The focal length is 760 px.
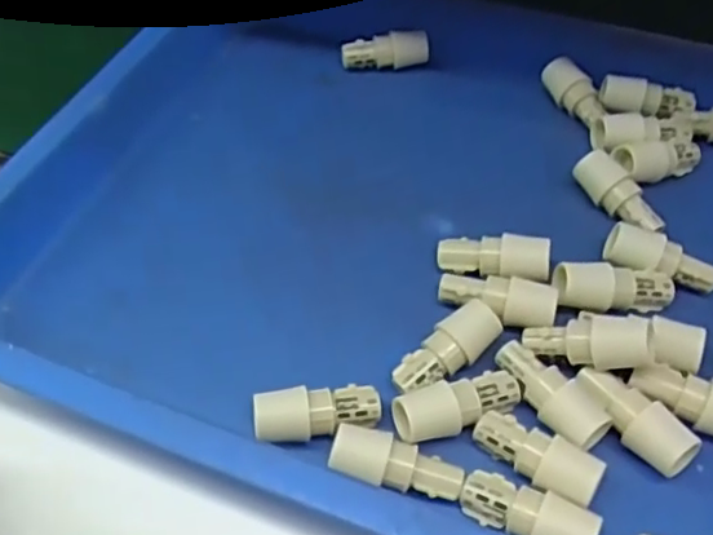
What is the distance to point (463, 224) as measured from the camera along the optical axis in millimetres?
401

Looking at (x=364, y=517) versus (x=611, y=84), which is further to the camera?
(x=611, y=84)

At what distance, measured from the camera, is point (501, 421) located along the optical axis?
1.033 feet

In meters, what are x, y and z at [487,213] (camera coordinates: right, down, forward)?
(0.070, -0.029, 0.404)

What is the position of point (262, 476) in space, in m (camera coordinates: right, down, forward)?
(-0.035, 0.079, 0.286)

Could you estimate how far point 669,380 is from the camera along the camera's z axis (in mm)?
326

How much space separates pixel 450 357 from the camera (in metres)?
0.332

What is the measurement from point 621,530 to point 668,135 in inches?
8.91

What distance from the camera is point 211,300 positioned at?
15.27 inches

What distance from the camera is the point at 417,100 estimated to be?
0.465m

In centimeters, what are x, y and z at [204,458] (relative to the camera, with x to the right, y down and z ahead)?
(-5.9, 7.4, 29.2)

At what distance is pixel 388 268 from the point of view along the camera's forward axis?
39.6cm

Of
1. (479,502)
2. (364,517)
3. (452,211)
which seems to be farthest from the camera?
(452,211)

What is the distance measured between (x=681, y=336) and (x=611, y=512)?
0.082 meters

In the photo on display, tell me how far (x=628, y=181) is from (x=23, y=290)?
0.305 metres

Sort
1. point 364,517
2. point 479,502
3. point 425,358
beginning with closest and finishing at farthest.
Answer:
point 364,517 < point 479,502 < point 425,358

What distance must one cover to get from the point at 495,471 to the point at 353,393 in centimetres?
6.7

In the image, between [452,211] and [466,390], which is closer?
[466,390]

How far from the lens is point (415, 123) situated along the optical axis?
1.481ft

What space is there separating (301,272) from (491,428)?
0.136 metres

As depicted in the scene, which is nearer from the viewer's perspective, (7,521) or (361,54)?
(7,521)

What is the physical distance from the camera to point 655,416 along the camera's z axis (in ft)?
1.017
